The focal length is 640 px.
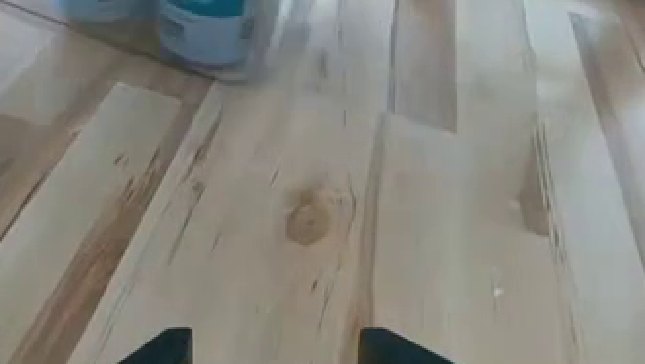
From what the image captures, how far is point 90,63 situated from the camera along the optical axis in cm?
32.2

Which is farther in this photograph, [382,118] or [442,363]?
[382,118]

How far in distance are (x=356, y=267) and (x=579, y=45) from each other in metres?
0.309

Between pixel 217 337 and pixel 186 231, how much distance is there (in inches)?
2.04

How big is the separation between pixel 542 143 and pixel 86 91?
0.248 meters

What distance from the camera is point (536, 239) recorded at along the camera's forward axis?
1.016 ft

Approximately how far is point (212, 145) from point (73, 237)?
8.7cm

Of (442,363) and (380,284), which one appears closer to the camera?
(442,363)

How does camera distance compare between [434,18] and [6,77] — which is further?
[434,18]

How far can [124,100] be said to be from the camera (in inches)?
12.02

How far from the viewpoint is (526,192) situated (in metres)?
0.337

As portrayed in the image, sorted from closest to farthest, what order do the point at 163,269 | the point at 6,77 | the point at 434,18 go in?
the point at 163,269 < the point at 6,77 < the point at 434,18

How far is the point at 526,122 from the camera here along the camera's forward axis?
39.0 centimetres

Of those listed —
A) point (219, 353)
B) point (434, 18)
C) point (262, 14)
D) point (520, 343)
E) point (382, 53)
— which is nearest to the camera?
point (219, 353)

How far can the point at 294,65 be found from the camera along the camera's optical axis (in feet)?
1.218

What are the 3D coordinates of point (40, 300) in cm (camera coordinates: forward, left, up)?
(20.9, 9.9, -4.1)

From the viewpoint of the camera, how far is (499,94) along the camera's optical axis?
406 millimetres

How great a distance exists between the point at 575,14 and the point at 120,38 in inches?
14.13

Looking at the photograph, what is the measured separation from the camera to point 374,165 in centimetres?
32.0

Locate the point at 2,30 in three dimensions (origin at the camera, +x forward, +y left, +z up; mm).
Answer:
(323, 169, 81)

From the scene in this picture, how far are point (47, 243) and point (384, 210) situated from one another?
0.486 ft

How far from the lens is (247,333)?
0.224 meters

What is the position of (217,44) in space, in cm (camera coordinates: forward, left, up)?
(33.0, 5.5, 7.1)
